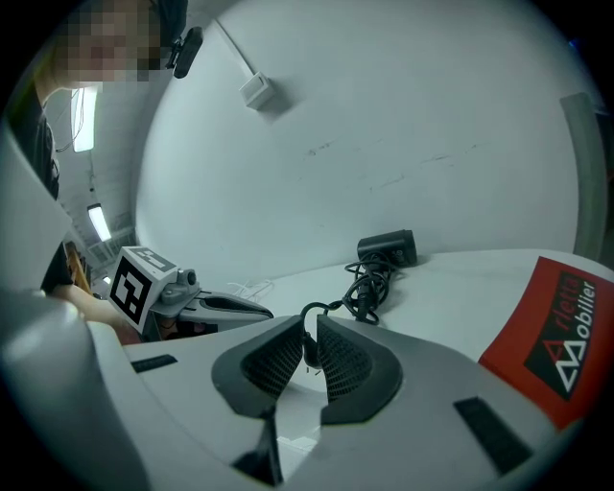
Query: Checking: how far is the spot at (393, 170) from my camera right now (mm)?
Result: 286 millimetres
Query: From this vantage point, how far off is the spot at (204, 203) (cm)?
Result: 56.6 centimetres
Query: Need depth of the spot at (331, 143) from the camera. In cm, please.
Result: 31.4 centimetres
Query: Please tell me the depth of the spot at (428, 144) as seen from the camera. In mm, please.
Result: 230 millimetres
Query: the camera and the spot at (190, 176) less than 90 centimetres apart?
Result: yes
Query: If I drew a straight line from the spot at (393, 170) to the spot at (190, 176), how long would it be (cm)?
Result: 82.3 centimetres
